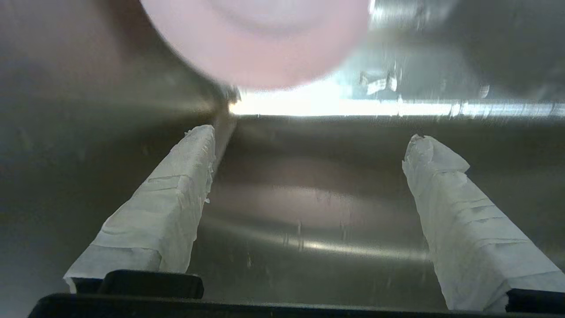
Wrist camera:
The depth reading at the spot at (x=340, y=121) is 9.9 in.
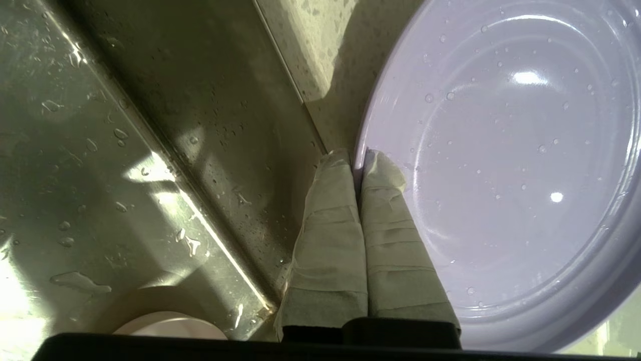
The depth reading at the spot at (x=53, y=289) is 9.6 in.
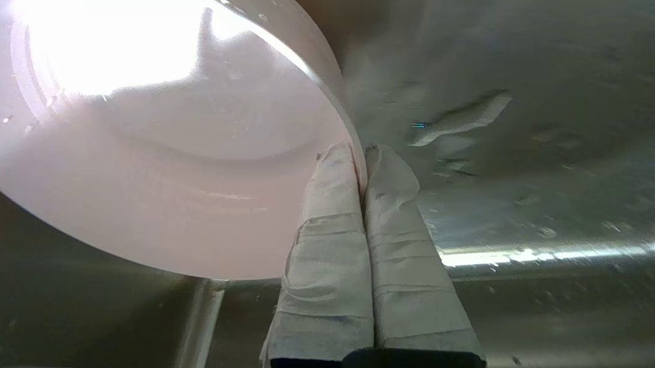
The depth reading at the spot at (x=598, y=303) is 8.4 in.
